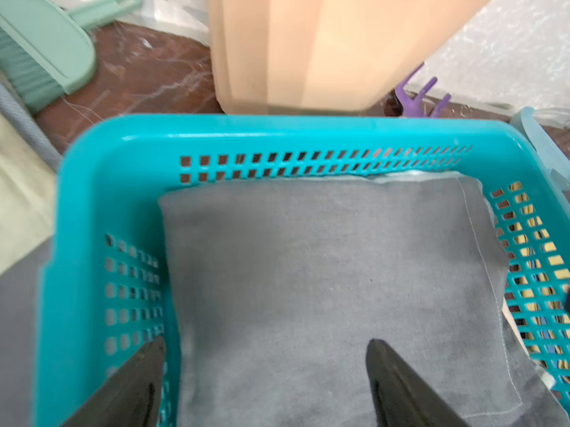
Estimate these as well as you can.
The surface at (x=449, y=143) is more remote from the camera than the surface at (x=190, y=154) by 8.6 centimeters.
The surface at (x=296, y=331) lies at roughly 17.1 centimeters from the camera.
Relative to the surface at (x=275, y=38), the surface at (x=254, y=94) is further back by 4.7 centimeters.
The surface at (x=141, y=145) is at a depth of 12.5 centimeters.
